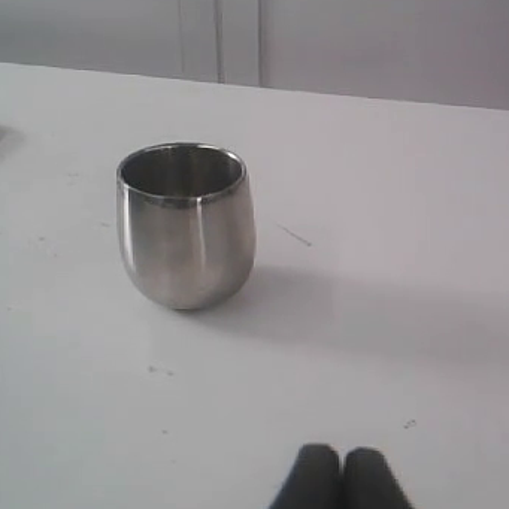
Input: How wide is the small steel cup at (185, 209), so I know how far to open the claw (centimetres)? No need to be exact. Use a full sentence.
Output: The estimated width of the small steel cup at (185, 209) is 7 cm.
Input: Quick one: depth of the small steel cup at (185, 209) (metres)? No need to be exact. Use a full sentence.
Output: From the lens, the small steel cup at (185, 209) is about 0.36 m away.
